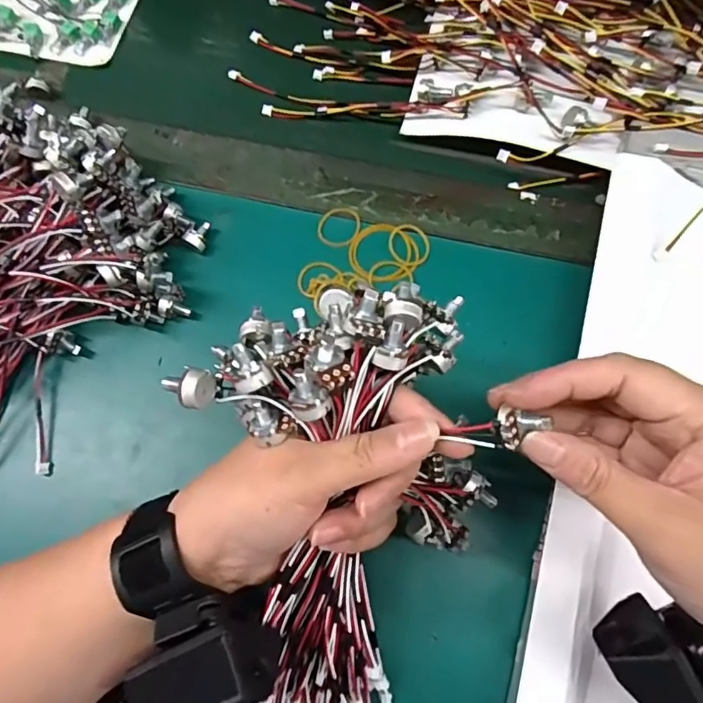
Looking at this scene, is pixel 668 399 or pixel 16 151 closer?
pixel 668 399

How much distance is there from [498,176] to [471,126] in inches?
1.61

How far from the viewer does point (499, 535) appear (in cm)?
31.7

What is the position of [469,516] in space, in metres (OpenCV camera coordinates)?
(0.071, 0.100, 0.323)

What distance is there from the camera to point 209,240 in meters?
0.374

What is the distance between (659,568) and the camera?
0.631ft

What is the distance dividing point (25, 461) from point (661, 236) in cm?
42.6

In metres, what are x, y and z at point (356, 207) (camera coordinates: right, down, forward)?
(0.003, -0.102, 0.380)

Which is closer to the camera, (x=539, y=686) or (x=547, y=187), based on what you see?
(x=539, y=686)

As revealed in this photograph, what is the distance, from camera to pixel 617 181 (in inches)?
13.63

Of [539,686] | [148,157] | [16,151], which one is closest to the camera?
[539,686]

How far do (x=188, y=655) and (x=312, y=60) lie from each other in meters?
0.413

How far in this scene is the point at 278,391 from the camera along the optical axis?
236mm

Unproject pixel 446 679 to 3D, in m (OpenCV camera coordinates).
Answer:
(0.053, 0.182, 0.296)

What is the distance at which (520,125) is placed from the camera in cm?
37.9

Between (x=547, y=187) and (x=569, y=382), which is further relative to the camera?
(x=547, y=187)

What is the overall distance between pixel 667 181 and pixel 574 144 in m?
0.065

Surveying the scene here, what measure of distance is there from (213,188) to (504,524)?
0.299m

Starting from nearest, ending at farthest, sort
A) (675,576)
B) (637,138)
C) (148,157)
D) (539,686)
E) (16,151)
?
(675,576)
(539,686)
(16,151)
(637,138)
(148,157)

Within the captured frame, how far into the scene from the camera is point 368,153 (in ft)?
1.296

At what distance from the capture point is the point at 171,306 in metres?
0.349

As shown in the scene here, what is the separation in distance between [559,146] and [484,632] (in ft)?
1.039

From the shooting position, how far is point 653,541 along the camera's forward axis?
0.630 feet
